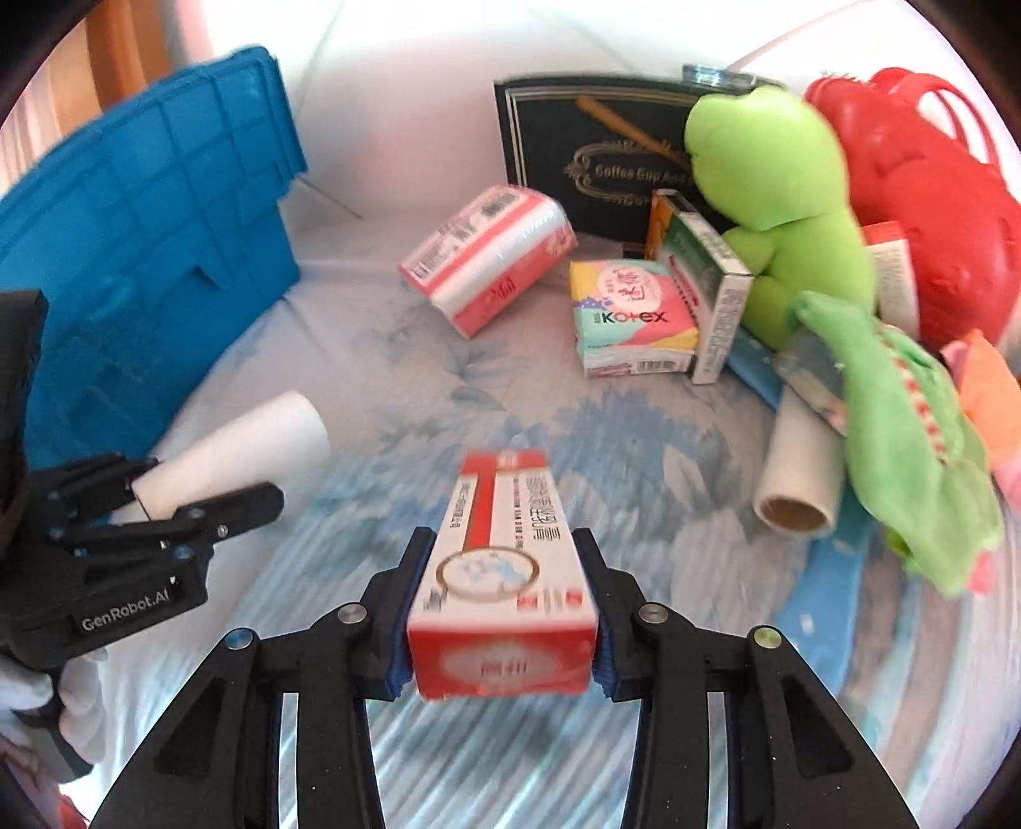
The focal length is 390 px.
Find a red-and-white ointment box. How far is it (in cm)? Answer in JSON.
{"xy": [501, 620], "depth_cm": 7.2}
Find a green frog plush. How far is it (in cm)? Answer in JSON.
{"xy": [767, 159], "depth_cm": 13.6}
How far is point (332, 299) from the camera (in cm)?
28.2
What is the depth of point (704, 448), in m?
0.159
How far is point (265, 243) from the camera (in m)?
0.321
